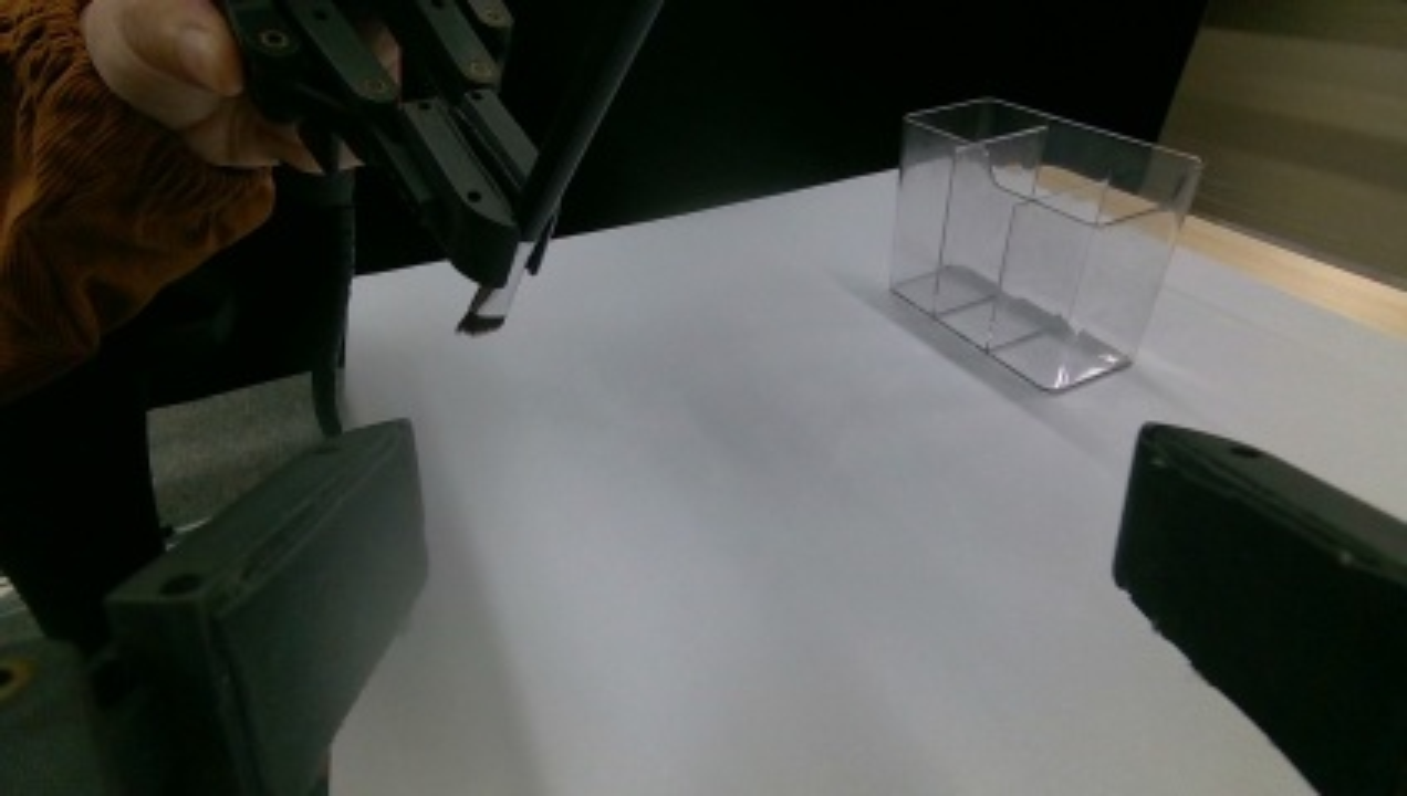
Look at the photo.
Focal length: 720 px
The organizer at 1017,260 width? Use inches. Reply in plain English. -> The real-world width of the organizer at 1017,260 is close to 5.2 inches.
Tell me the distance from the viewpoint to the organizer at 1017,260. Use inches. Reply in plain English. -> The camera depth at the organizer at 1017,260 is 12.8 inches.
